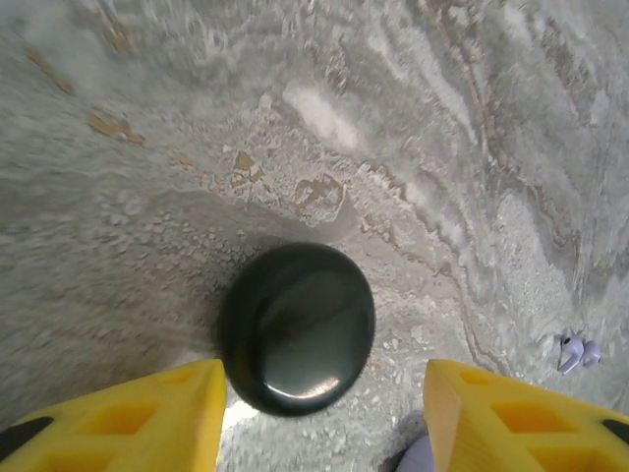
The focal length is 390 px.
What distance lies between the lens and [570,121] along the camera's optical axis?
28.1 centimetres

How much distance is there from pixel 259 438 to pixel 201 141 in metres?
0.09

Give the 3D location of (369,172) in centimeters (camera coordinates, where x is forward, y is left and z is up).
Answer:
(14.2, -1.8, 2.3)

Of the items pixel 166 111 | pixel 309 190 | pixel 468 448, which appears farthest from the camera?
pixel 309 190

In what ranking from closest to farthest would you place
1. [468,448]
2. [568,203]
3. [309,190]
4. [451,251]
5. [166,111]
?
[468,448], [166,111], [309,190], [451,251], [568,203]

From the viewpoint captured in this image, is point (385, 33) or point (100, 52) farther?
point (385, 33)

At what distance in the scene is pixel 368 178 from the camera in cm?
14.2

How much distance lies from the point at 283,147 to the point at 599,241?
1.237 feet

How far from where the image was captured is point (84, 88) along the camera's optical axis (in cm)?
8.0

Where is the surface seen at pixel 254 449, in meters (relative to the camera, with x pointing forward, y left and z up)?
(0.119, 0.020, -0.066)

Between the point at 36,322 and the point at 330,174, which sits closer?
the point at 36,322

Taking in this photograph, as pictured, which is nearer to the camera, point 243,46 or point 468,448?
point 468,448

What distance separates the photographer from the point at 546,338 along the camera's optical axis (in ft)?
0.96

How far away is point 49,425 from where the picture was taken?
5.9cm

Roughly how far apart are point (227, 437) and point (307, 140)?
92 mm

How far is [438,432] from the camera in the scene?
0.08 meters

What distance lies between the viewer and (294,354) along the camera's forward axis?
98 millimetres

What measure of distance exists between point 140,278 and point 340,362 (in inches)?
2.23

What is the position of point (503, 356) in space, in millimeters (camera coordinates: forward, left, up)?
(241, -116, -75)

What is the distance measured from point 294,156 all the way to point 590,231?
337 mm

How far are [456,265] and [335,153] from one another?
9.7 cm

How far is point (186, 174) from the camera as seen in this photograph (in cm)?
9.7

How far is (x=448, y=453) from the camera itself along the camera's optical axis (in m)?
0.07
